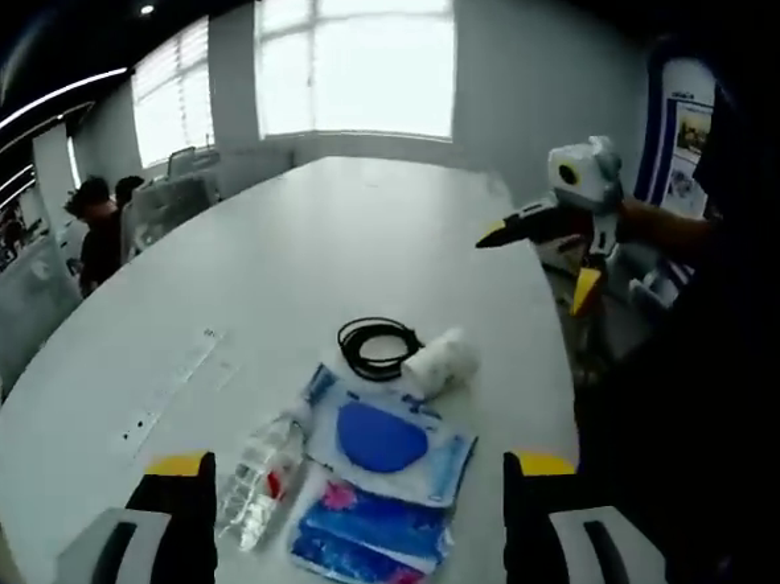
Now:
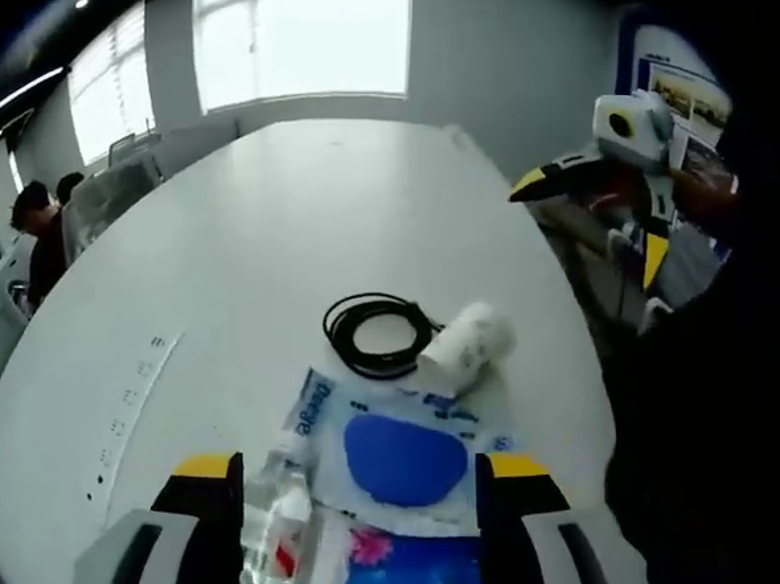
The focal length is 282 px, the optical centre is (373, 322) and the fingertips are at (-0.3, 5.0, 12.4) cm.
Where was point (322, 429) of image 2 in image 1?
[322, 408]
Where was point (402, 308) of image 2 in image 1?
[401, 332]
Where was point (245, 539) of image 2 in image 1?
[246, 461]
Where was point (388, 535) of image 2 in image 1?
[354, 489]
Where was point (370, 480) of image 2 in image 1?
[350, 448]
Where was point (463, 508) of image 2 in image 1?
[415, 480]
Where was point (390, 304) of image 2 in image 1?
[393, 328]
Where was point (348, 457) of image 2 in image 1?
[337, 430]
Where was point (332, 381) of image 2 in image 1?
[336, 375]
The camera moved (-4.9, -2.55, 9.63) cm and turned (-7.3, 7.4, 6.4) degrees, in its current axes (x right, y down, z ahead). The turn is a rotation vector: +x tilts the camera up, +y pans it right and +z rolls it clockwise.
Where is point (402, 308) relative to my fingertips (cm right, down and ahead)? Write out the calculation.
Same point in image 1: (401, 332)
Lens distortion: small
Without the rotation = (401, 332) rotated by (7.3, -7.4, -6.4) degrees = (363, 295)
Parallax in x = 363 - 402 = -39 px
Pixels from centre = 363 - 373 = -10 px
Depth = (focal length * move right - pixels from centre * move ahead) / parallax = (282 * (-4.9) - (-10) * 9.63) / (-39) = (-1381.8 - (-96.3)) / (-39) = -1285.5 / (-39) = 33.0 cm
Right of the camera = (x - centre x) * depth / focal length = (402 - 373) * 33.0 / 282 = 3.4 cm
Down from the camera = (y - centre y) * depth / focal length = (308 - 322) * 33.0 / 282 = -1.6 cm
From the fingertips = (right, down, depth) - fingertips = (3.4, -1.6, 33.0) - (-0.3, 5.0, 12.4) = (3.7, -6.6, 20.6) cm
Between the fingers? no
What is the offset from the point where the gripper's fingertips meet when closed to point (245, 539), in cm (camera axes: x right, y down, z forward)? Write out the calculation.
Same point in image 1: (246, 461)
Lens distortion: too large to triangulate
Depth ~ 13.6 cm
Right of the camera ~ -8.9 cm
Down from the camera ~ 15.0 cm
From the fingertips = (right, down, depth) - fingertips = (-8.9, 15.0, 13.6) - (-0.3, 5.0, 12.4) = (-8.6, 10.0, 1.2) cm
Between the fingers? no
